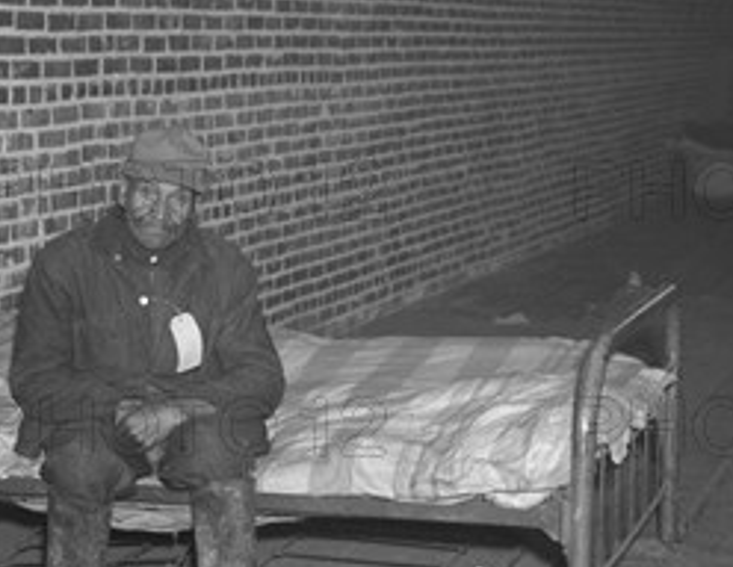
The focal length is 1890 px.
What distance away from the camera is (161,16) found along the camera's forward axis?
8.19 meters

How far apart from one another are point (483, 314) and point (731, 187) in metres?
8.00

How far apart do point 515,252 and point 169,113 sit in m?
6.08

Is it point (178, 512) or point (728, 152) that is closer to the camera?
point (178, 512)

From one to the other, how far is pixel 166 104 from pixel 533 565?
314 centimetres

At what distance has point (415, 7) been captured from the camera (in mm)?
11670

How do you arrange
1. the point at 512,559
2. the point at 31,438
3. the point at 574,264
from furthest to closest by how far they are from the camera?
the point at 574,264
the point at 512,559
the point at 31,438

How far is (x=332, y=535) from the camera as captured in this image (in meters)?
6.38

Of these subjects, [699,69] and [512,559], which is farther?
[699,69]

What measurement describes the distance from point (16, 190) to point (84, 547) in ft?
7.99

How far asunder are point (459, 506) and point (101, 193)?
3.18 meters

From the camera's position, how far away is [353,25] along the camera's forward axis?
1065cm

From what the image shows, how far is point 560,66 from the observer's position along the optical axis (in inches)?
603

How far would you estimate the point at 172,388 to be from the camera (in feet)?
16.0

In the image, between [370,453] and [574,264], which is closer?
[370,453]

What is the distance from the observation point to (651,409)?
5754mm

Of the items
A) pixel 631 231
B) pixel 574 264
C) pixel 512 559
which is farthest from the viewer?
pixel 631 231

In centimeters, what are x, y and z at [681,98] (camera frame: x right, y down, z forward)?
(331, -194, 2030)

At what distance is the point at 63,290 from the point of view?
4.91 m

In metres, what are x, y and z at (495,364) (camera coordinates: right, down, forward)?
(0.40, 0.25, 5.93)

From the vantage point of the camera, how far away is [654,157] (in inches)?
749

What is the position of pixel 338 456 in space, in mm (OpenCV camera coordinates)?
(-75, 459, 5018)

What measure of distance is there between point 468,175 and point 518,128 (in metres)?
1.41
